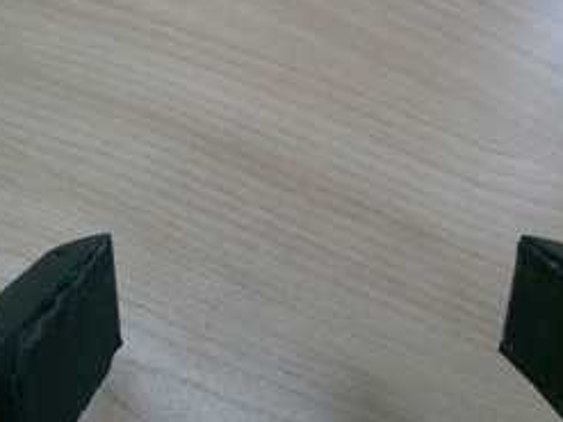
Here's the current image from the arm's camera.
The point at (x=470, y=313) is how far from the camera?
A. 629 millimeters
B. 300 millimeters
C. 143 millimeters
C.
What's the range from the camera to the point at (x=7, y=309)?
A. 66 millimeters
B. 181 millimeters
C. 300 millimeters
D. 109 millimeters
A.
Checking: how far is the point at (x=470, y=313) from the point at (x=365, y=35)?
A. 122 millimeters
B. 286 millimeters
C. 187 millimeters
A.
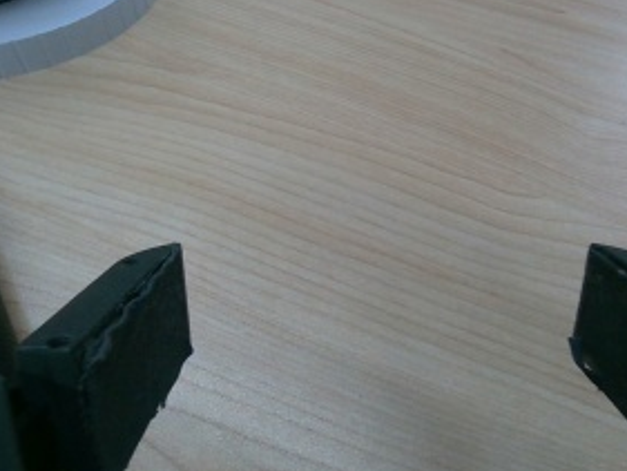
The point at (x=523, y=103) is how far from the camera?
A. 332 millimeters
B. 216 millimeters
B.
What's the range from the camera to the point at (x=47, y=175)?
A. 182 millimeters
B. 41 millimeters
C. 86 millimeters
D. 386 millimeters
A.
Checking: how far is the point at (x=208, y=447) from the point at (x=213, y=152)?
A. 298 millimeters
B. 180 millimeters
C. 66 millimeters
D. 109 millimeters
D.
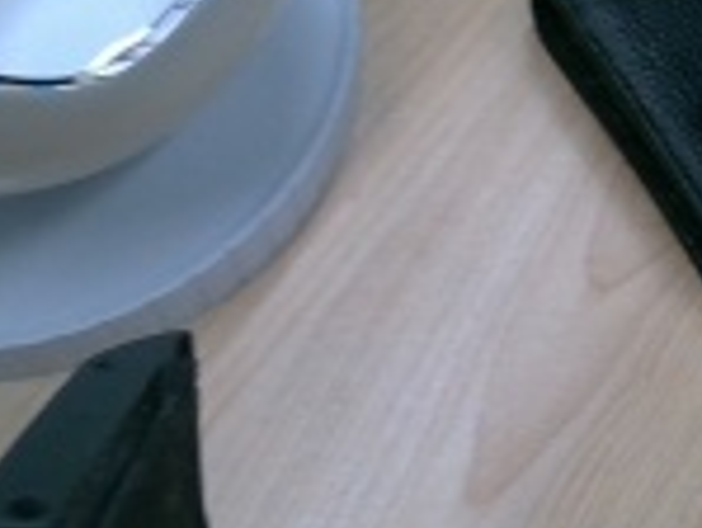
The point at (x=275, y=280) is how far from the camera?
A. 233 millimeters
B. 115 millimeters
A.
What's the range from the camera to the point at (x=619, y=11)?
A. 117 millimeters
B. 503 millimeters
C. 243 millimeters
C.
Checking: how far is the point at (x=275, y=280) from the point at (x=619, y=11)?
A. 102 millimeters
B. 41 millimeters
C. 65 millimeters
A.
